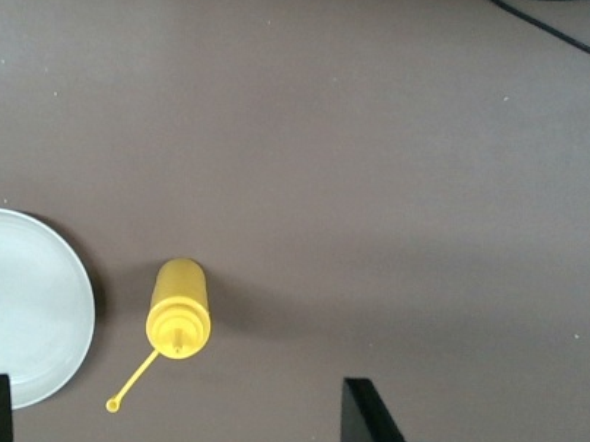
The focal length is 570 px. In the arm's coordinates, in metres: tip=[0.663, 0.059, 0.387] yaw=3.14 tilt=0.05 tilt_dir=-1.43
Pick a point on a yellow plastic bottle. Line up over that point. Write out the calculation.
Yellow plastic bottle: pixel (177, 320)
Going straight down, the gripper lands at: (206, 217)
Error right in the image: about -0.019 m
Error up in the image: about -0.054 m
Image right, in the arm's axes = (cos(yaw), sin(yaw)) = (cos(3.14), sin(3.14)) = (-1.000, 0.002)
Image up, in the arm's axes = (-sin(yaw), cos(yaw)) = (-0.002, -1.000)
Move = error right * image right + error up * image up = -0.019 * (-1.000, 0.002) + (-0.054) * (-0.002, -1.000) = (0.019, 0.054) m
Target = tip + move = (0.663, 0.059) + (0.019, 0.054) = (0.682, 0.113) m
Length of the move = sqrt(0.019^2 + 0.054^2) = 0.057 m
Lined up to begin with (within 0.02 m)? 0.057 >= 0.02, so no
